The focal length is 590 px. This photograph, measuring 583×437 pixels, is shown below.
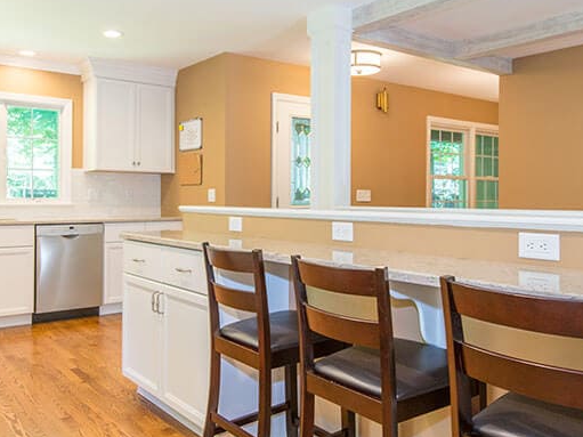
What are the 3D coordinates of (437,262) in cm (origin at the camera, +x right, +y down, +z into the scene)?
(47, 14, 192)

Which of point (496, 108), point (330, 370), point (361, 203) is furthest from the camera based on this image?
point (496, 108)

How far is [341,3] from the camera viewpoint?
3807 mm

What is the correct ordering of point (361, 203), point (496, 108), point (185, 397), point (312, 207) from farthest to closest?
point (496, 108)
point (361, 203)
point (312, 207)
point (185, 397)

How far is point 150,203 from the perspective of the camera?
610cm

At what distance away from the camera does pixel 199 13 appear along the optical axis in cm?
397

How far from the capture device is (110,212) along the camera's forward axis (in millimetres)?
5846

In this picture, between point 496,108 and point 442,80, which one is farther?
point 496,108

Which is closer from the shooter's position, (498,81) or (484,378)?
(484,378)

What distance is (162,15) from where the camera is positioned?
4009 millimetres

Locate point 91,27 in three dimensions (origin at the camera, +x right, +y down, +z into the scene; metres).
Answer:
(-1.50, -1.43, 4.30)

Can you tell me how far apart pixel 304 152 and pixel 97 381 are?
3031 millimetres

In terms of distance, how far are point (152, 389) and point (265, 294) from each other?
4.21ft

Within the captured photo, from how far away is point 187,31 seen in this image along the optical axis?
174 inches

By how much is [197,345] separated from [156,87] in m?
3.77

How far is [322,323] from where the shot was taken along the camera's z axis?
5.80 ft

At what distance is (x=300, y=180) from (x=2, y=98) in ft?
9.36

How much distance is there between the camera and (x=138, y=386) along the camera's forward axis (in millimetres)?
3224

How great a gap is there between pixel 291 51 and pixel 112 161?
199cm

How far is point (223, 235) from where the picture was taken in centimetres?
318

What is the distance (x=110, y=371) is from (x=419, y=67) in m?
4.03

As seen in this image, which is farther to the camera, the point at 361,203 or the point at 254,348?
the point at 361,203

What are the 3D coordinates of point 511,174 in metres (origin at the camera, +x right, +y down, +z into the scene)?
(1.97, -0.41, 5.34)
